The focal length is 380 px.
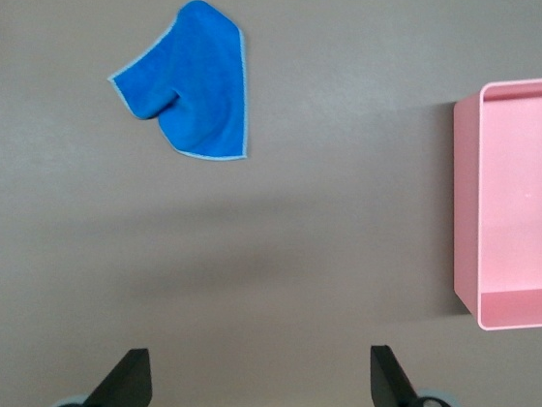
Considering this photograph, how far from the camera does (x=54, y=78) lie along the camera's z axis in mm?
579

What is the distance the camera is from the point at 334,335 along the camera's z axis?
61.1cm

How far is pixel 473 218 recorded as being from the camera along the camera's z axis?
1.591 ft

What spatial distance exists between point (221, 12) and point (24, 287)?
0.544 metres

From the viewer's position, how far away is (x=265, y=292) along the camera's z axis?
60.8 cm

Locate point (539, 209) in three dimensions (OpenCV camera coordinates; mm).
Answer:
(414, 10, 554)

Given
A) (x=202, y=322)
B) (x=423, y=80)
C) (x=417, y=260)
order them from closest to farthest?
(x=423, y=80), (x=417, y=260), (x=202, y=322)

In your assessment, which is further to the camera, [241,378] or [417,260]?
[241,378]

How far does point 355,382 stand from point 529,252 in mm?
352

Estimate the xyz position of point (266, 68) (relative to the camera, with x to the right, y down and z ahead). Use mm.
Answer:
(-6, -198, 557)

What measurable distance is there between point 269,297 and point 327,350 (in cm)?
13.4

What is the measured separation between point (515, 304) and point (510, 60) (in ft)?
1.176

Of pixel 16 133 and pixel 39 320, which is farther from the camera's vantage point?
pixel 39 320

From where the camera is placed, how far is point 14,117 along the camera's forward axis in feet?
1.943

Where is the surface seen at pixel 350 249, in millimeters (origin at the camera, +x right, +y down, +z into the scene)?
(127, 73, 588)

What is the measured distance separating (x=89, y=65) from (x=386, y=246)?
53.0cm

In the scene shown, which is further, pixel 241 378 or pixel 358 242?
pixel 241 378

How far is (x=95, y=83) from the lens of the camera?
22.70 inches

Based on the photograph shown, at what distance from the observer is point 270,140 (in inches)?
22.52

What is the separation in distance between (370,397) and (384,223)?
12.05 inches

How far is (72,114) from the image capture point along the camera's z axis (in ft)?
1.922

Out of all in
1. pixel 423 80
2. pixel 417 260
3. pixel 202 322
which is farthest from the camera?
pixel 202 322

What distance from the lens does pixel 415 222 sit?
0.574m
